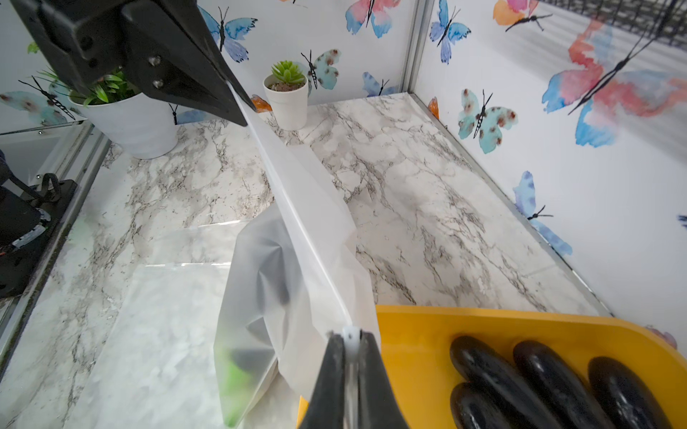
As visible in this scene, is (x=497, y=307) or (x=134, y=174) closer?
(x=497, y=307)

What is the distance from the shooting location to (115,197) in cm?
41.1

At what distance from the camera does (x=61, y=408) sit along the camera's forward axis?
0.246 metres

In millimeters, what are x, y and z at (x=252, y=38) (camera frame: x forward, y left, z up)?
(530, 206, 360)

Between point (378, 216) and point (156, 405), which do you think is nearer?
point (156, 405)

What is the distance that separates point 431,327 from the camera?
0.258 m

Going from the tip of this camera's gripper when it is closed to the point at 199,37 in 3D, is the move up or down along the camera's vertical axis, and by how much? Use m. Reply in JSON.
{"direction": "up", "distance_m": 0.147}

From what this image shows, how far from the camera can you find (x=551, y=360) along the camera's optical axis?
0.243 m

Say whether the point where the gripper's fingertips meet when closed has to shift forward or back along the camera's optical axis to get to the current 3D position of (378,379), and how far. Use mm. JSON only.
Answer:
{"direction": "back", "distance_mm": 25}

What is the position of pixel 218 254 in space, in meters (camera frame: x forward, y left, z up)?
(0.352, 0.186, -0.056)

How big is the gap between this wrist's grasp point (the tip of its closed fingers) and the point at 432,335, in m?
0.216

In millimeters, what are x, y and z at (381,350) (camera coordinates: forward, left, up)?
(280, -43, -150)

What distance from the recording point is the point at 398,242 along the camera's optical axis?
0.370m

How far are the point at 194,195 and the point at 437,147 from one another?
48.0 cm

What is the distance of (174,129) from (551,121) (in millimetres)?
666

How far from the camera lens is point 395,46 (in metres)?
0.623

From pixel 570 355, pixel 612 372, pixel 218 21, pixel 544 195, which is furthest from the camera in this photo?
pixel 218 21

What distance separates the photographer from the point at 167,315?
11.73 inches

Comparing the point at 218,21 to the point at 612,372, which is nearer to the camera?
the point at 612,372

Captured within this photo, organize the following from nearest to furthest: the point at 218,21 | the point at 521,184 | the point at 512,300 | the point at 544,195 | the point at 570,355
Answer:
the point at 570,355 < the point at 512,300 < the point at 544,195 < the point at 521,184 < the point at 218,21

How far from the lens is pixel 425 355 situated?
0.278m

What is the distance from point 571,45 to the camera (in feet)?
1.059

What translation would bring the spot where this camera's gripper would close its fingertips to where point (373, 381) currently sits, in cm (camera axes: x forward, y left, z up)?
(-2.6, -0.7, 0.5)

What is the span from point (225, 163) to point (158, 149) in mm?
130

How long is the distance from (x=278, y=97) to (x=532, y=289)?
20.30 inches

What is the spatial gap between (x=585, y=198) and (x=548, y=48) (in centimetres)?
21.0

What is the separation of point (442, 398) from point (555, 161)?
35.5cm
